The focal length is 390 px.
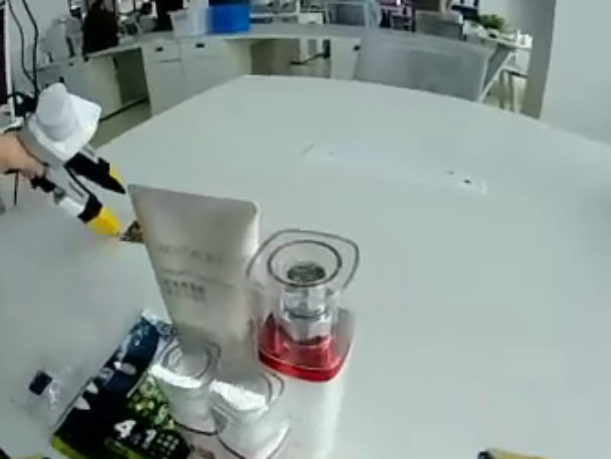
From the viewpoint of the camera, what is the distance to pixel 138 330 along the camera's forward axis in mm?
316

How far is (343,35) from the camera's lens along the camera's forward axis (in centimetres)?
230.1

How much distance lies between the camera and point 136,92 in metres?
3.441

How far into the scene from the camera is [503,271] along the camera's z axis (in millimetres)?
388

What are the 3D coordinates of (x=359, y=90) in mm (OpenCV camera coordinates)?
(152, -383, 1005)

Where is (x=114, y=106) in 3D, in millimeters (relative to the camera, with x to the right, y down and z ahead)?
(-1825, -1275, 3341)

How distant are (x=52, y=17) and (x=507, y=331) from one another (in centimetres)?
485.1

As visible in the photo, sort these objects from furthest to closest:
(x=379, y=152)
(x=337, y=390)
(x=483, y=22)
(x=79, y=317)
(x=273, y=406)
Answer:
(x=483, y=22) → (x=379, y=152) → (x=79, y=317) → (x=337, y=390) → (x=273, y=406)

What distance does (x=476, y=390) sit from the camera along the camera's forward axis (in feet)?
0.877

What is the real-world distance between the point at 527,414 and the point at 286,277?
24.8 cm

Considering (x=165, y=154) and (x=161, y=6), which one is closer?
(x=165, y=154)

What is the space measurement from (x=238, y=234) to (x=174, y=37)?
3185 mm

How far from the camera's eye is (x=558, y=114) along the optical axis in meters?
2.098

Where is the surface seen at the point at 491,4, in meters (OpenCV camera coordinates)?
(2.394, -2.940, 3.889)

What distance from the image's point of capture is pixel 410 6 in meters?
3.345

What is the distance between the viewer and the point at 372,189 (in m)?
0.530

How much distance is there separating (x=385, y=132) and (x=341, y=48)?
182.4 cm

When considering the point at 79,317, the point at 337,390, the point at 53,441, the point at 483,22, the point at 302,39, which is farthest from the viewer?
the point at 483,22

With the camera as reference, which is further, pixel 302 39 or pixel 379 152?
pixel 302 39

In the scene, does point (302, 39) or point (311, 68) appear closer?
point (302, 39)

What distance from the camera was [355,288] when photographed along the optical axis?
367 mm

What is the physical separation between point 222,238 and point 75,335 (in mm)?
266

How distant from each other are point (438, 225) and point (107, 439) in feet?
1.374
